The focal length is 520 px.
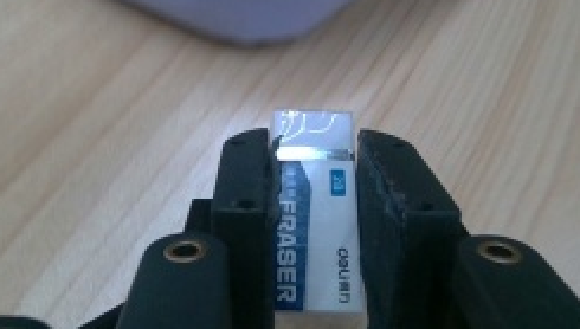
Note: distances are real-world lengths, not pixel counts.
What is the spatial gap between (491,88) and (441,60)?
17 millimetres

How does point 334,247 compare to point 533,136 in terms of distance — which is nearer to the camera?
point 334,247

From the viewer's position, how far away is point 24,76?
5.82 inches

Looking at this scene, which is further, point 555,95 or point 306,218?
point 555,95

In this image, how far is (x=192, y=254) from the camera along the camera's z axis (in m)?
0.08

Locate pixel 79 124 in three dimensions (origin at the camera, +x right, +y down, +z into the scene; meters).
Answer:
(-0.058, -0.011, 0.141)

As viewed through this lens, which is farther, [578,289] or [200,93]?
[200,93]

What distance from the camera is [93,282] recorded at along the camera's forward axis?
121mm

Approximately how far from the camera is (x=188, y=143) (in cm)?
14.1

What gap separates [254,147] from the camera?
0.333ft

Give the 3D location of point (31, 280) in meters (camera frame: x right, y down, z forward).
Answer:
(-0.061, 0.028, 0.120)

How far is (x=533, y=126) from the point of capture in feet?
0.50

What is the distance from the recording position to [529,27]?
17.1 centimetres

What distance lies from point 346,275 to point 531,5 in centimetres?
13.2

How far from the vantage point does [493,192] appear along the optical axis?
14.0 centimetres

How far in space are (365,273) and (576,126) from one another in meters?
0.10

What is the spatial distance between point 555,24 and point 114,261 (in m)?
0.16
